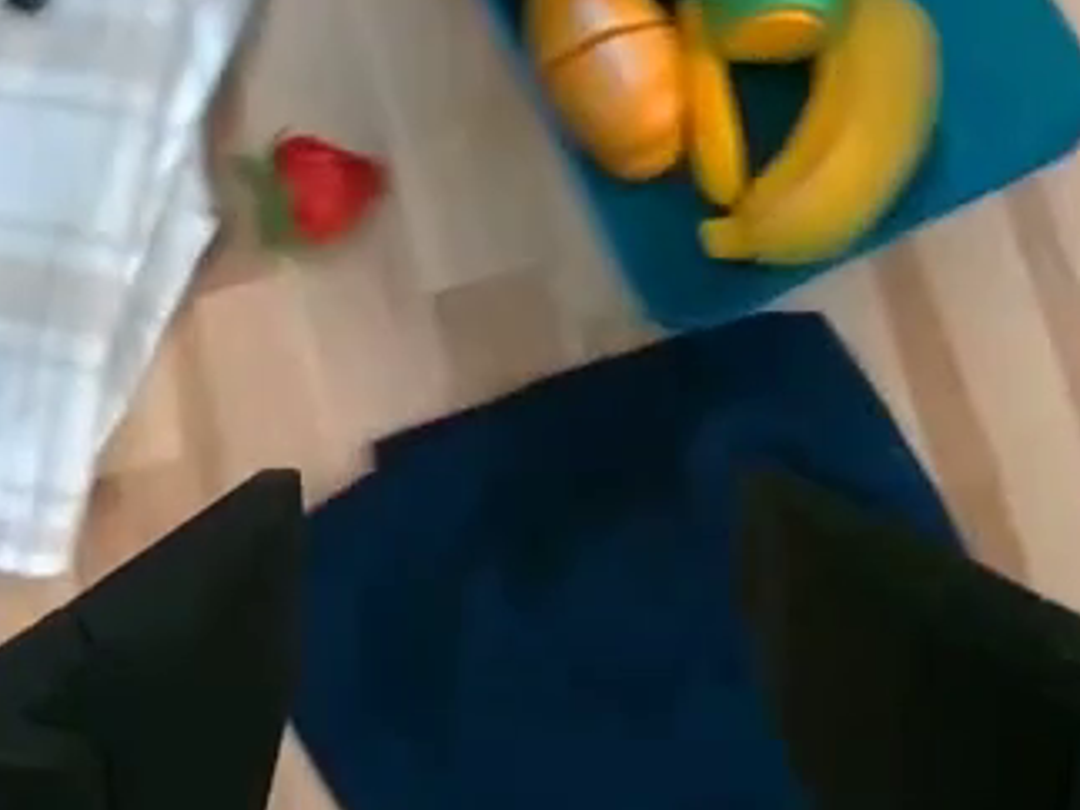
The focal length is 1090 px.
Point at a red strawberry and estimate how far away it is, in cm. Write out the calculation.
Location: (315, 179)
Opposite edges: (259, 203), (384, 167)
Size in the image = √((384 − 259)² + (203 − 167)²) = 130 px
Real size ≈ 4.2 cm
Depth = focal length × real size / size in the image = 1090 × 4.2 / 130 = 35.2 cm
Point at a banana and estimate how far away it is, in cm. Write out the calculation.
Location: (844, 169)
Opposite edges: (769, 263), (922, 11)
Size in the image = √((922 − 769)² + (263 − 11)²) = 295 px
Real size ≈ 8.5 cm
Depth = focal length × real size / size in the image = 1090 × 8.5 / 295 = 31.4 cm
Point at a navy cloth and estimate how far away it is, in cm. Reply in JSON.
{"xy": [529, 697], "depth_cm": 32.1}
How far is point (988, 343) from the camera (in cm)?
32.7
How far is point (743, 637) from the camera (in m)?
0.306
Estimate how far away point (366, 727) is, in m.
0.329
